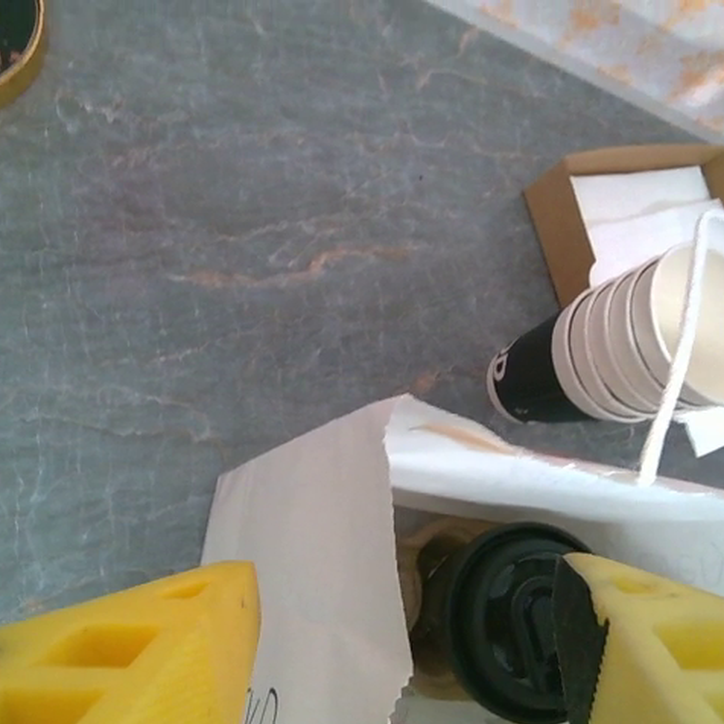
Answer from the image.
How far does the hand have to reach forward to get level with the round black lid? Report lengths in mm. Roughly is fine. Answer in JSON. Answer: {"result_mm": 123}
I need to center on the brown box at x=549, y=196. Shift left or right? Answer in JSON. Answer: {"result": "right"}
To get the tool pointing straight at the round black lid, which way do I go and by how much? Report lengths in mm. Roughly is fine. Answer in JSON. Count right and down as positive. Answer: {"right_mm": 44, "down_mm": 145}
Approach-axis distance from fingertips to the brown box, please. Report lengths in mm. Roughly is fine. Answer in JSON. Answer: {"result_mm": 431}
